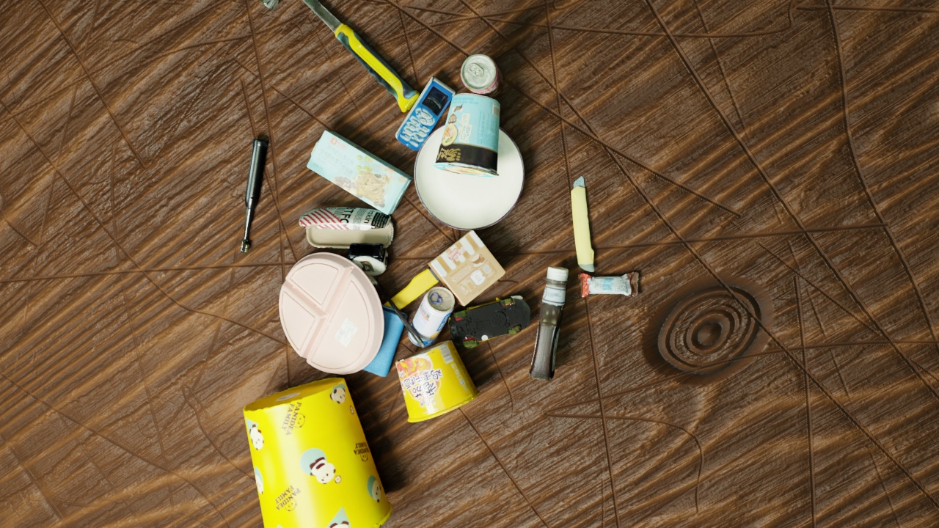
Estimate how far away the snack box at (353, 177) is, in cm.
119.1
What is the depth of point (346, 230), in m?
1.17
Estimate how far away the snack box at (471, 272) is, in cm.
117.0
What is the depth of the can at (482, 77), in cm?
109.2
